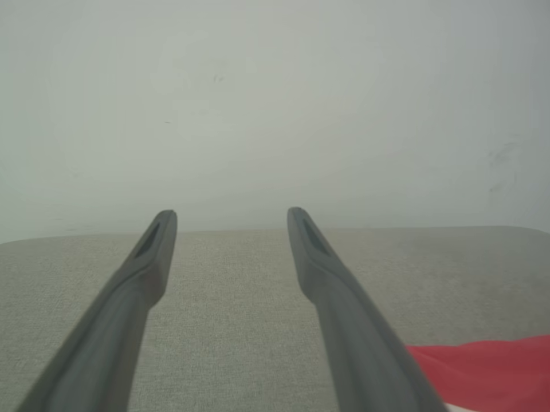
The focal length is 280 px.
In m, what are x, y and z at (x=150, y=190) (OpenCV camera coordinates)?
(-0.285, -0.036, 0.621)

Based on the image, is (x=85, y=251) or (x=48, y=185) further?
(x=48, y=185)

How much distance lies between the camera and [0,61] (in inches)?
17.96

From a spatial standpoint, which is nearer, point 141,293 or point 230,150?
point 141,293

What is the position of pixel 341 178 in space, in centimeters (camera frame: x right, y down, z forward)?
(16.0, -6.9, 69.7)

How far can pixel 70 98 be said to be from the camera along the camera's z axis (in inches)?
20.06

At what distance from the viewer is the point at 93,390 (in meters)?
0.048

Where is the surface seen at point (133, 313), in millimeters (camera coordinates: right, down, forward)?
(-34, 26, 64)

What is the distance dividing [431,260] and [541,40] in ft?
2.107

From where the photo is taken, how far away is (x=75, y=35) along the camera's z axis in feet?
1.537

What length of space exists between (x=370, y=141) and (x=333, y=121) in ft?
0.347

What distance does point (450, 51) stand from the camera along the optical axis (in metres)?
0.627

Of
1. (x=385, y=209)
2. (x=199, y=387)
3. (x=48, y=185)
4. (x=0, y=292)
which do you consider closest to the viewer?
(x=199, y=387)

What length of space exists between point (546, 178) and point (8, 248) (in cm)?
127.0

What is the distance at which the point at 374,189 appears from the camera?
2.392 feet

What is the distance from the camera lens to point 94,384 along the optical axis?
1.92 inches

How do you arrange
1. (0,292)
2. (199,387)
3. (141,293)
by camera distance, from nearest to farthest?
(141,293) → (199,387) → (0,292)

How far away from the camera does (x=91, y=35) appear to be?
18.69 inches

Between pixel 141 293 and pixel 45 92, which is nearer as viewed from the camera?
pixel 141 293

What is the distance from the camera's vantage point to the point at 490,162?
76.6cm

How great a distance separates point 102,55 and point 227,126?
27.8cm

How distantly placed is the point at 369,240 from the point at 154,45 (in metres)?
0.537

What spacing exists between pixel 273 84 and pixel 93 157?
1.371ft
